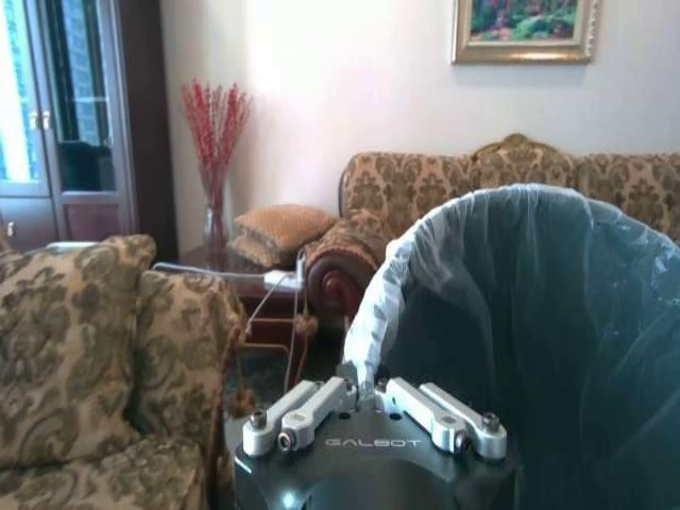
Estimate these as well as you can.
Query: What distance separates pixel (589, 79) from the camera?
A: 2.08 m
B: 1.27 m
Result: A: 2.08 m
Query: Depth to pixel (345, 69), please.
A: 1.11 m
B: 2.15 m
Result: B: 2.15 m
Query: How far off is pixel (508, 28) from whoever took this picture?
A: 3.40 m
B: 2.06 m
Result: B: 2.06 m
Query: If you measured straight from pixel (201, 208) to pixel (589, 79) with a ruler, what would you get?
A: 0.59 m
B: 2.52 m
C: 1.22 m
D: 0.29 m
Result: B: 2.52 m
Query: From the viewpoint of this shot, is pixel (193, 293) under 1.4 m away?
A: No
B: Yes
Result: B: Yes
Query: How far does the camera sit from pixel (425, 94)?
A: 3.99 m
B: 2.15 m
Result: B: 2.15 m
